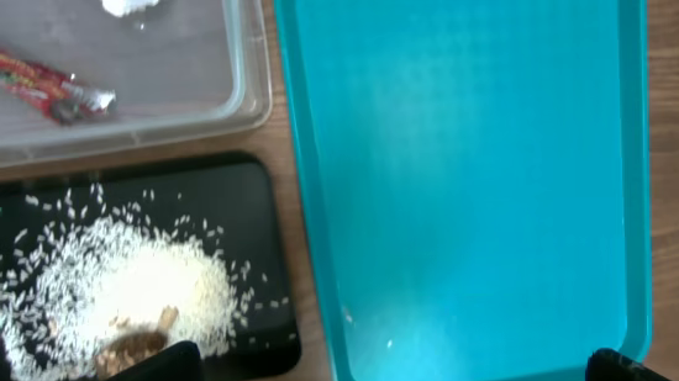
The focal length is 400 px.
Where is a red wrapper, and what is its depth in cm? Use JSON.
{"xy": [67, 100], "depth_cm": 31.7}
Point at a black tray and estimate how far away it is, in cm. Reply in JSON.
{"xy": [220, 183], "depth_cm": 33.6}
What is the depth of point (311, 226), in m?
0.340
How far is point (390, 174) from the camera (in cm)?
34.8
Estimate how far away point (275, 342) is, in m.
0.362
